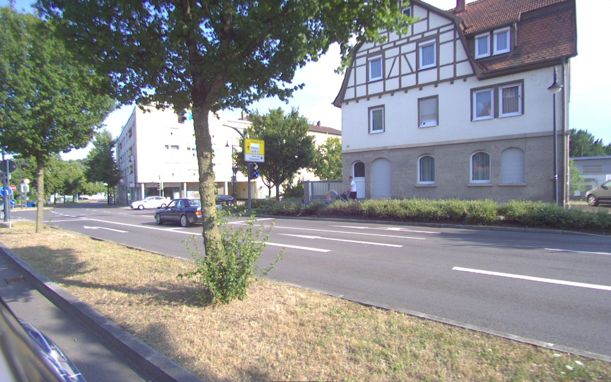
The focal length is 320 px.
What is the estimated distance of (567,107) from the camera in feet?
43.4

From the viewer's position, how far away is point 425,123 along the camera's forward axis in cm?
1703

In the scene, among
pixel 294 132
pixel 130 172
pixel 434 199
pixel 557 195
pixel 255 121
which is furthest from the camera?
pixel 130 172

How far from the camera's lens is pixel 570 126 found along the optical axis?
13241 millimetres

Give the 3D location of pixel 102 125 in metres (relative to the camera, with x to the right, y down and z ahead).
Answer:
(-7.67, -2.42, 12.31)

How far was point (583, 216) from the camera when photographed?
10.5 m

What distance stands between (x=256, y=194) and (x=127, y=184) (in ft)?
71.8

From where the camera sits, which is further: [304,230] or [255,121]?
[304,230]

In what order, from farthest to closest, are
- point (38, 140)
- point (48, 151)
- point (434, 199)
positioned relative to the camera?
point (434, 199), point (48, 151), point (38, 140)

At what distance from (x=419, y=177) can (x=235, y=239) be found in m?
11.2

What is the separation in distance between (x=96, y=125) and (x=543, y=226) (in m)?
16.1

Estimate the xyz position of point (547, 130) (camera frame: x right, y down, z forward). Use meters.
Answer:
(10.66, -2.50, 13.69)

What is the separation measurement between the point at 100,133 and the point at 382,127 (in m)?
14.3

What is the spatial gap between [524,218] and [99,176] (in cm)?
5847

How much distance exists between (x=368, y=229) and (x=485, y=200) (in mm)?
6447

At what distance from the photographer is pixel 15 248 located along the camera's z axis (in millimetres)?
8648

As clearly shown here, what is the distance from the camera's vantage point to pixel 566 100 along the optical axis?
1327 cm

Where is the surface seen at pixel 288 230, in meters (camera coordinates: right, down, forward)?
(-0.53, 1.65, 13.25)

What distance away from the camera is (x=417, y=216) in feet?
45.6

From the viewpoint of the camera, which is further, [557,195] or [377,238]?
[557,195]

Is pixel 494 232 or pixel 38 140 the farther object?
pixel 494 232

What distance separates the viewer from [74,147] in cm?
1136

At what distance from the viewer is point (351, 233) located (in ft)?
38.7
